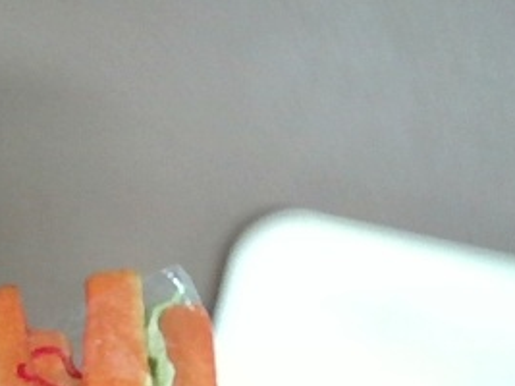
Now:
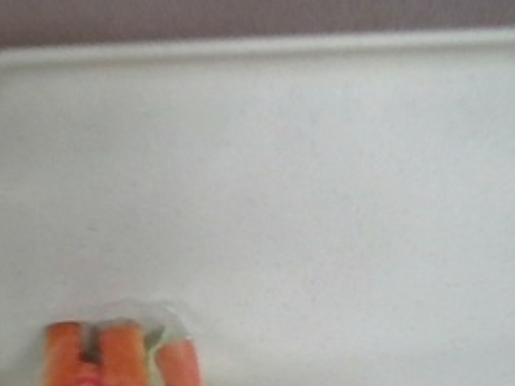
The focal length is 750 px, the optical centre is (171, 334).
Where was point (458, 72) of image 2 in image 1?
[502, 270]
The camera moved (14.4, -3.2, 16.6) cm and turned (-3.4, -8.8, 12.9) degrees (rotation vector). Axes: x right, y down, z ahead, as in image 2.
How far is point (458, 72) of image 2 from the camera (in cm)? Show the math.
Match in image 1: (502, 270)
Lens distortion: small
Corrected for the turn = (502, 270) rotated by (3.4, 8.8, -12.9) degrees = (623, 125)
Shift in x = 623 − 458 = 165 px
Pixels from centre = 623 − 171 = 452 px
Depth = (focal length × move right − pixels from centre × move ahead) / shift = (750 × 14.4 − 452 × 16.6) / 165 = (10800 − 7503.2) / 165 = 3296.8 / 165 = 20.0 cm
